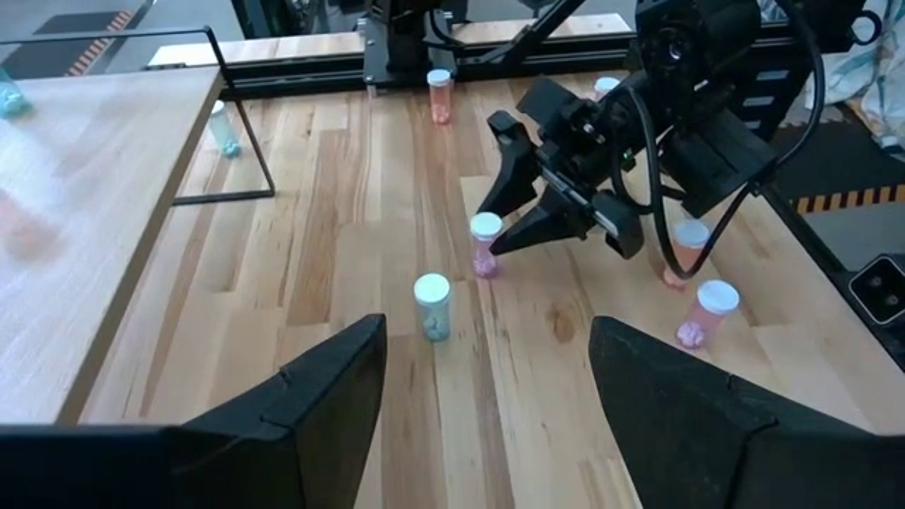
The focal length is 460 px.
jaw tips to the white cap at x=717, y=296 forward along the gripper's axis:
20.1cm
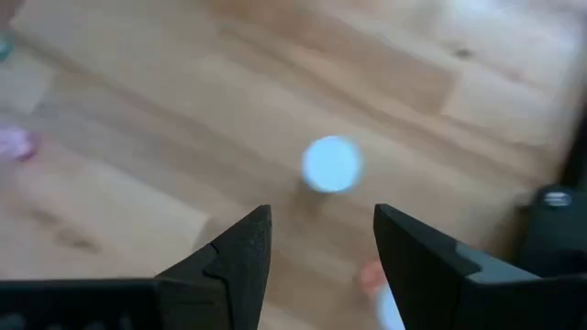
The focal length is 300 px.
jaw tips to the white cap at x=331, y=160 forward along the gripper's axis:
3.3cm
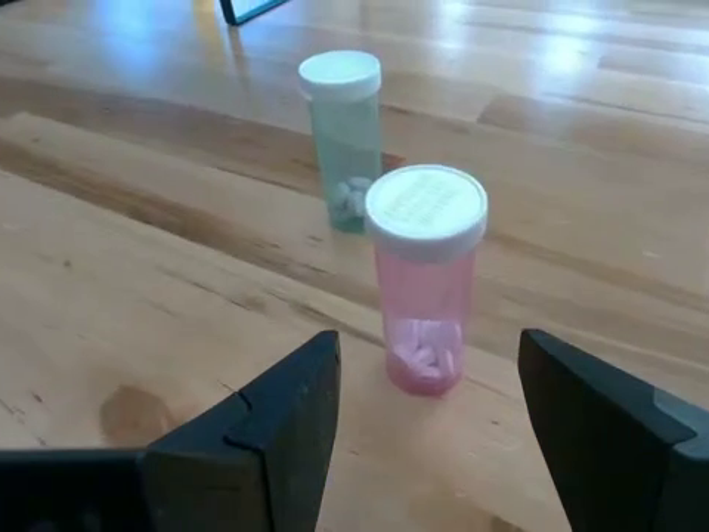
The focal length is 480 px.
jaw tips to the pink medicine bottle at x=427, y=200 forward along the gripper's axis:
0.5cm
